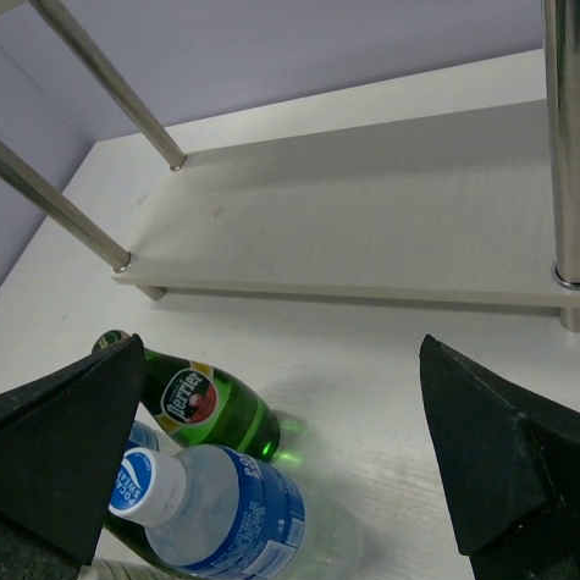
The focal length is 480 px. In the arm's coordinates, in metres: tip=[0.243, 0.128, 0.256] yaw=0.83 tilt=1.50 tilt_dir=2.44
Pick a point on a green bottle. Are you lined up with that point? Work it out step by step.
Green bottle: pixel (198, 403)
Going straight down, the gripper lands at: (456, 507)
Error right in the picture ~ -0.143 m
Error up in the picture ~ 0.059 m
Picture right, in the arm's axes = (cos(yaw), sin(yaw)) = (cos(0.83), sin(0.83)) = (0.675, 0.738)
Picture up, in the arm's axes = (-sin(yaw), cos(yaw)) = (-0.738, 0.675)
Move = error right * picture right + error up * picture up = -0.143 * (0.675, 0.738) + 0.059 * (-0.738, 0.675) = (-0.140, -0.066) m
New position = tip + move = (0.243, 0.128) + (-0.140, -0.066) = (0.103, 0.062) m
Length of the move = sqrt((-0.140)**2 + (-0.066)**2) = 0.155 m
Lined up (within 0.02 m)? 0.155 >= 0.02, so no
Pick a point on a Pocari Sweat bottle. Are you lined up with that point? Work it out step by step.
Pocari Sweat bottle: pixel (226, 519)
Going straight down, the gripper lands at: (456, 507)
Error right in the picture ~ -0.076 m
Error up in the picture ~ -0.029 m
Picture right, in the arm's axes = (cos(yaw), sin(yaw)) = (cos(0.83), sin(0.83)) = (0.675, 0.738)
Picture up, in the arm's axes = (-sin(yaw), cos(yaw)) = (-0.738, 0.675)
Move = error right * picture right + error up * picture up = -0.076 * (0.675, 0.738) + (-0.029) * (-0.738, 0.675) = (-0.030, -0.076) m
New position = tip + move = (0.243, 0.128) + (-0.030, -0.076) = (0.213, 0.052) m
Length of the move = sqrt((-0.030)**2 + (-0.076)**2) = 0.082 m
Lined up (within 0.02 m)? 0.082 >= 0.02, so no
